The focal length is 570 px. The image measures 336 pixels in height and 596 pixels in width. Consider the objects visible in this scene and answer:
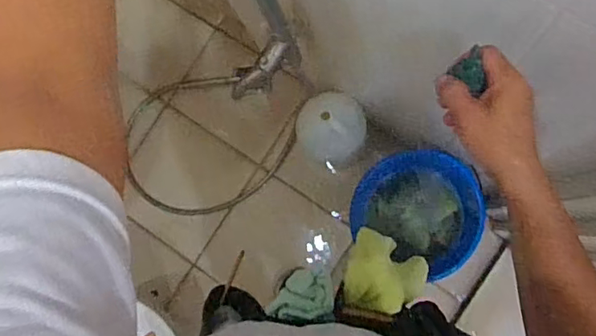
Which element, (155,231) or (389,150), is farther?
(155,231)

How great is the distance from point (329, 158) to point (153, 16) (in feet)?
1.986

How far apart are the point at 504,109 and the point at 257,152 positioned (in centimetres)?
104.5

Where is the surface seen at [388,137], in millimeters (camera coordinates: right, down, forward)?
(198, -66, 1246)

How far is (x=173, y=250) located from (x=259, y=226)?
0.788 ft

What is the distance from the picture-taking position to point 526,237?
447 millimetres

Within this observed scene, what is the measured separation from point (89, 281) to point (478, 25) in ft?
1.373

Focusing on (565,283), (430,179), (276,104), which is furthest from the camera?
(276,104)

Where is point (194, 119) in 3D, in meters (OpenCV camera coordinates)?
(-0.270, -0.127, 1.491)

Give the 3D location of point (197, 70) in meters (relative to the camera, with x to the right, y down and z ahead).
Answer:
(-0.261, -0.254, 1.485)

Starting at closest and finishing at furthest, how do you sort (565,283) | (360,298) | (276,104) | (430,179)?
(565,283) < (360,298) < (430,179) < (276,104)

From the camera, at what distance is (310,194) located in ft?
4.566

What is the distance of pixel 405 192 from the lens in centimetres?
126.7

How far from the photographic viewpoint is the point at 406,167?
1255 mm

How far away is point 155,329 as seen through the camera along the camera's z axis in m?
1.020

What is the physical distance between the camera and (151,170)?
1509mm

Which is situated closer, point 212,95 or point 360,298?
point 360,298

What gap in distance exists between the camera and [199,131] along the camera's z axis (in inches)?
58.74

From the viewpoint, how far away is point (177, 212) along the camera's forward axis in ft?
4.914

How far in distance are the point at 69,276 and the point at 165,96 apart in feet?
4.309

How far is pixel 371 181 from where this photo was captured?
50.65 inches

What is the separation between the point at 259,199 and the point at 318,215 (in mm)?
165

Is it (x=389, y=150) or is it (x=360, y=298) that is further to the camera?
(x=389, y=150)
